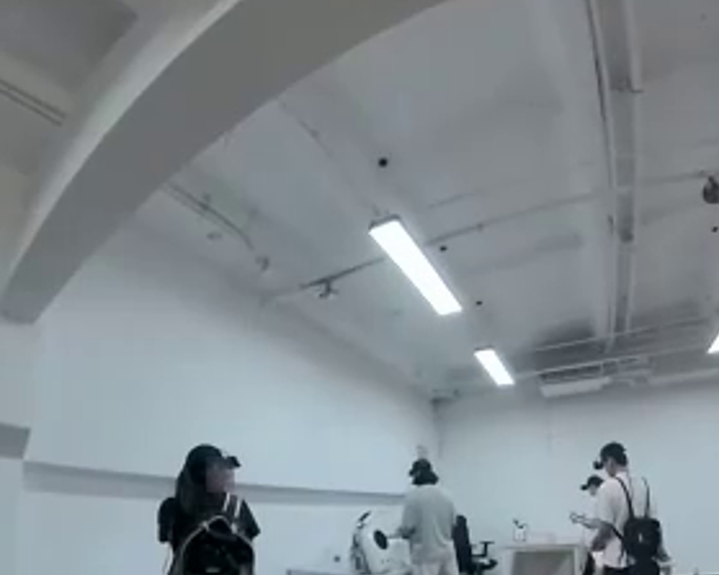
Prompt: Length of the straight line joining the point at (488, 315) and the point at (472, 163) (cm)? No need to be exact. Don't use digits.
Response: One hundred ninety-seven centimetres.

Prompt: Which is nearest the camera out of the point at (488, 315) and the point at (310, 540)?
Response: The point at (310, 540).

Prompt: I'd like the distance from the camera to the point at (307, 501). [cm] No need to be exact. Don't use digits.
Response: Two hundred ninety-five centimetres.

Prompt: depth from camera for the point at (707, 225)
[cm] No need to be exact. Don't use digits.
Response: Two hundred eighty-three centimetres.

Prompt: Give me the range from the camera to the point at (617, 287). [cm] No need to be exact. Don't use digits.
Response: Three hundred forty-seven centimetres.

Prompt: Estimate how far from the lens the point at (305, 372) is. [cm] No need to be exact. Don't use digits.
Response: Three hundred thirty-eight centimetres.

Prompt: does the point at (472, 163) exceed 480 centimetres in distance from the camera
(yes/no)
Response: No.

